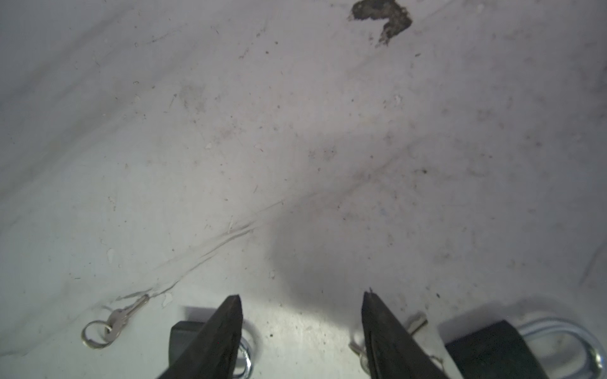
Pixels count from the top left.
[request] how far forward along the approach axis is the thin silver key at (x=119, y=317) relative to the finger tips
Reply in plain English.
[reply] Still 0.032 metres.
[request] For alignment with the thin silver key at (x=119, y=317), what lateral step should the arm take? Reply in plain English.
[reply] 0.124 metres left, approximately.
